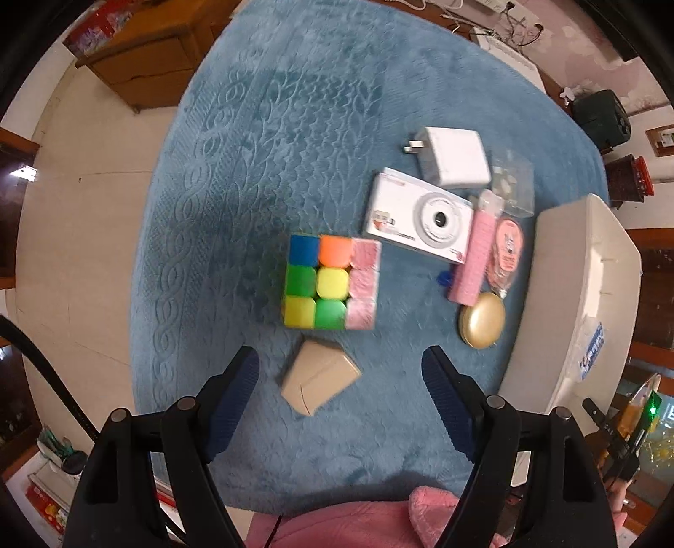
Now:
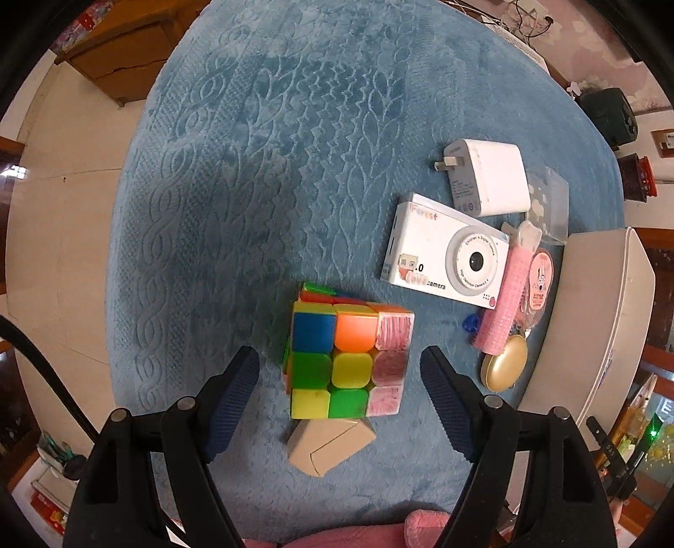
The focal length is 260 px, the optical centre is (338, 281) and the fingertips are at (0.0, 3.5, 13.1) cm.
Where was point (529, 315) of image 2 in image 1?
[502, 277]
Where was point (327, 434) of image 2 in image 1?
[315, 365]
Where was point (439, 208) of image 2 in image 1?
[407, 178]
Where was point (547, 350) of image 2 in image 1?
[526, 317]
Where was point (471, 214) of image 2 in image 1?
[435, 184]
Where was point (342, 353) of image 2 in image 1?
[324, 267]
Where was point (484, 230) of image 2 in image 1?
[447, 196]
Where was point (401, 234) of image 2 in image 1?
[375, 196]
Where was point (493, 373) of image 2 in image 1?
[470, 328]
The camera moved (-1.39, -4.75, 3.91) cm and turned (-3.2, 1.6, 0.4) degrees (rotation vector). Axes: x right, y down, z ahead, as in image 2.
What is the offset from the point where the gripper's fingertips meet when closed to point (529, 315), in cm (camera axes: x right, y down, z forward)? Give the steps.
Same point in image 1: (502, 277)
Lens distortion: too large to triangulate
Depth by eye ≈ 17.7 cm
Right of the camera ≈ 16.4 cm
Down from the camera ≈ 2.9 cm
From the fingertips = (right, down, depth) − fingertips = (16.4, 2.9, 17.7) − (0.0, 3.5, 13.1) = (16.4, -0.6, 4.6) cm
If I closed now, would that point be between the fingertips? no
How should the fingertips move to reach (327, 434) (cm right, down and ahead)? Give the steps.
Same point in image 1: (315, 365)
Lens distortion: too large to triangulate
Depth by eye ≈ 14.8 cm
Right of the camera ≈ -0.7 cm
Down from the camera ≈ 9.9 cm
From the fingertips = (right, down, depth) − fingertips = (-0.7, 9.9, 14.8) − (0.0, 3.5, 13.1) = (-0.7, 6.4, 1.7) cm
If I closed now, would that point be between the fingertips? no
